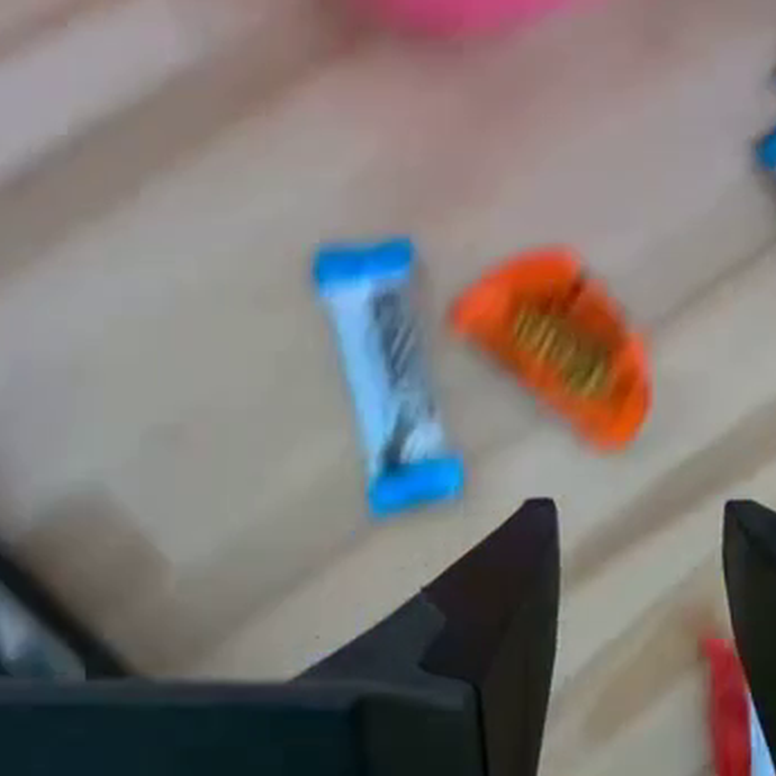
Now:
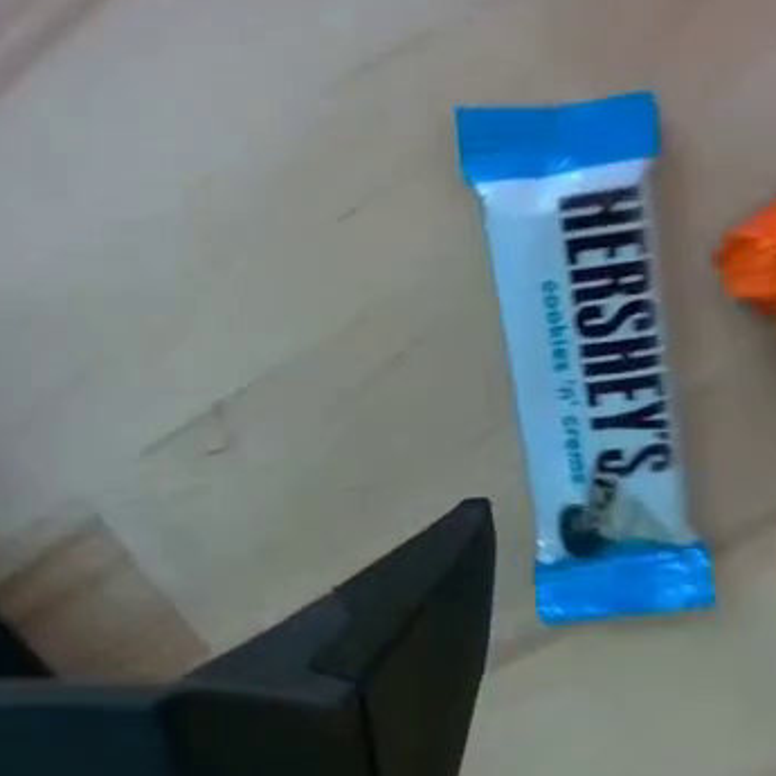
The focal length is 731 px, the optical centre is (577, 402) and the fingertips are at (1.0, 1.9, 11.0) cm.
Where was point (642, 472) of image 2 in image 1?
[421, 421]
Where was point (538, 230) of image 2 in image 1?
[360, 307]
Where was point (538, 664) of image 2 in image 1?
[370, 546]
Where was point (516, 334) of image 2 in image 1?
[352, 357]
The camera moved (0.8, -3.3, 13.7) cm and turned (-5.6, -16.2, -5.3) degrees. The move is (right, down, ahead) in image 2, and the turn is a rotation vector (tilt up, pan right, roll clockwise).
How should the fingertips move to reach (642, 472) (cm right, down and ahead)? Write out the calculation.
Same point in image 1: (421, 421)
Lens distortion: small
With the camera's turn undone = (421, 421) rotated by (5.6, 16.2, 5.3) degrees = (632, 345)
Disparity in y = 345 − 472 = -127 px
Pixels from centre = 345 − 402 = -57 px
Depth = (focal length × move down − pixels from centre × move ahead) / disparity = (731 × (-3.3) − (-57) × 13.7) / (-127) = (-2412.3 − (-780.9)) / (-127) = -1631.4 / (-127) = 12.8 cm
Right of the camera = (x − centre x) × depth / focal length = (642 − 577) × 12.8 / 731 = 1.1 cm
Down from the camera = (y − centre y) × depth / focal length = (472 − 402) × 12.8 / 731 = 1.2 cm
Offset = (right, down, depth) − fingertips = (1.1, 1.2, 12.8) − (1.0, 1.9, 11.0) = (0.1, -0.7, 1.8) cm
Between the fingers? no
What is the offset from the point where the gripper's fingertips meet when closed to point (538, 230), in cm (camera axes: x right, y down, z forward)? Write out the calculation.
Same point in image 1: (360, 307)
Lens distortion: too large to triangulate
Depth by eye ≈ 12.2 cm
Right of the camera = (x − centre x) × depth / focal length = (538 − 577) × 12.2 / 731 = -0.7 cm
Down from the camera = (y − centre y) × depth / focal length = (230 − 402) × 12.2 / 731 = -2.9 cm
Offset = (right, down, depth) − fingertips = (-0.7, -2.9, 12.2) − (1.0, 1.9, 11.0) = (-1.7, -4.8, 1.2) cm
Between the fingers? no
